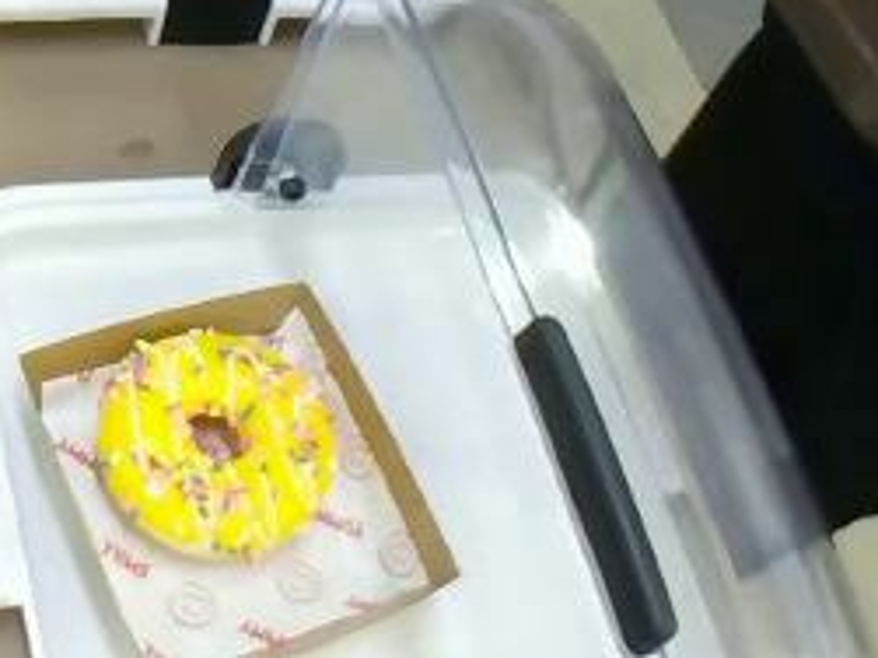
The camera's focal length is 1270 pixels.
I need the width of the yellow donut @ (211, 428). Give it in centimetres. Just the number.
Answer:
9.2
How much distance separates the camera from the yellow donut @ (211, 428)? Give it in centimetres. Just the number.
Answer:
48.5
